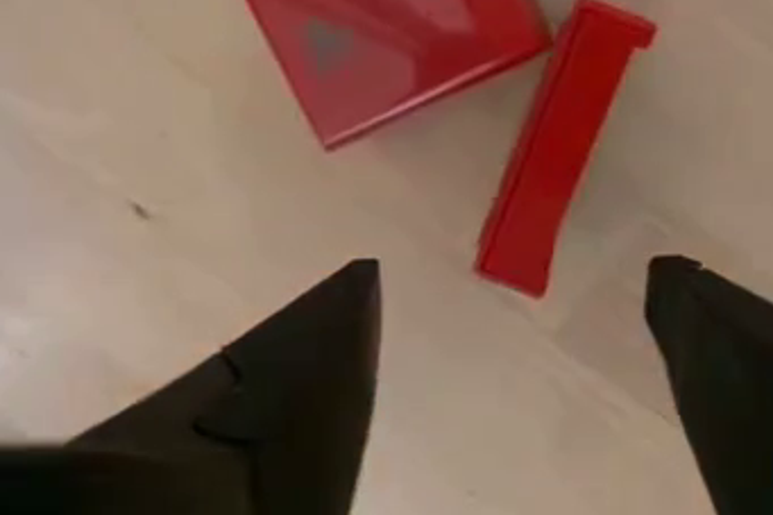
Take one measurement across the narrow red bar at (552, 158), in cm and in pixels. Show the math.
Real span: about 6.2 cm
Endpoints: (500, 282), (617, 7)
Span in pixels = sqrt((617 - 500)^2 + (282 - 7)^2) = 299 px
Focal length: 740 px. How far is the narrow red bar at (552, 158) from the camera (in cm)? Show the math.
Depth = focal length * real span / span in pixels = 740 * 6.2 / 299 = 15.3 cm
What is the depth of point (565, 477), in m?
0.202
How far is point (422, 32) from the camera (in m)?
0.152
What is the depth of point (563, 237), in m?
0.186
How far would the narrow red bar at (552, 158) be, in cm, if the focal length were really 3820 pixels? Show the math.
Depth = focal length * real span / span in pixels = 3820 * 6.2 / 299 = 79.2 cm
